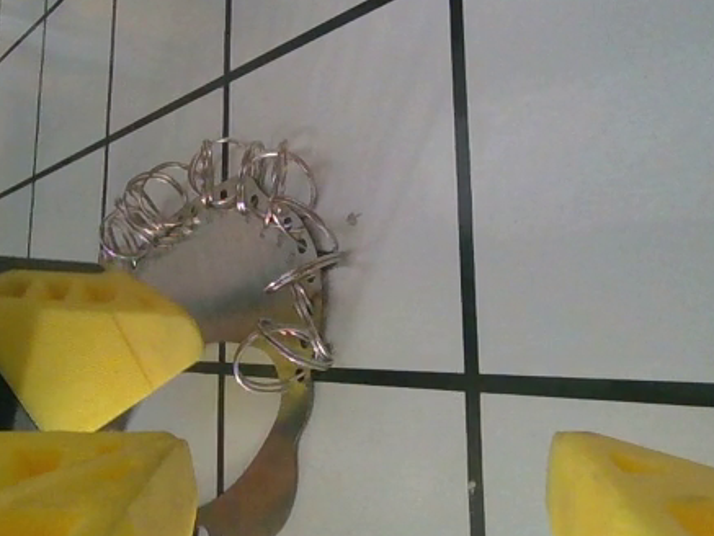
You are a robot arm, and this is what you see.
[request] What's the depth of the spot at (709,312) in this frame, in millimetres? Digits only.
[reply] 109
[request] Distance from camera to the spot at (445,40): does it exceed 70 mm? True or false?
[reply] True
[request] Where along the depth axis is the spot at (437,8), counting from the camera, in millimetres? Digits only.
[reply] 156
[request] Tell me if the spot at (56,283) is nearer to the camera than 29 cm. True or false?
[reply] True
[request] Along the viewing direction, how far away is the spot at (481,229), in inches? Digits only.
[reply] 5.7
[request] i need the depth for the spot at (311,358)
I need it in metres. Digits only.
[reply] 0.180
